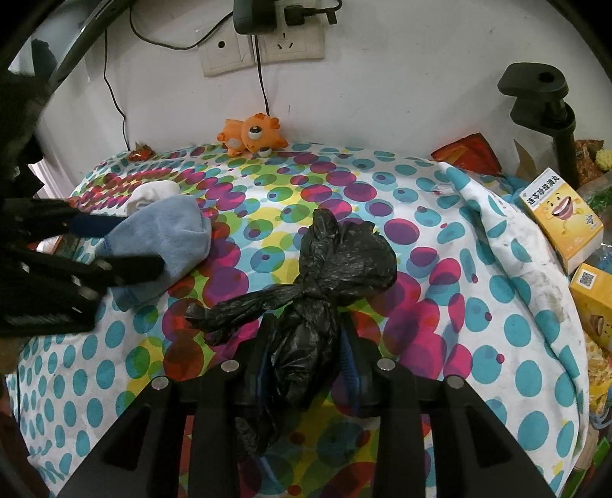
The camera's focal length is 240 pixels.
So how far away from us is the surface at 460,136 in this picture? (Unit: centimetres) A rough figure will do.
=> 21
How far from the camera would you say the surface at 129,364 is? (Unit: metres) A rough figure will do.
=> 0.12
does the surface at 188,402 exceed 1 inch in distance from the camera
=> Yes
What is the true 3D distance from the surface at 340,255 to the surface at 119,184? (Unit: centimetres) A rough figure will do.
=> 44
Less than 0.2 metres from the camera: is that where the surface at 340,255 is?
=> Yes
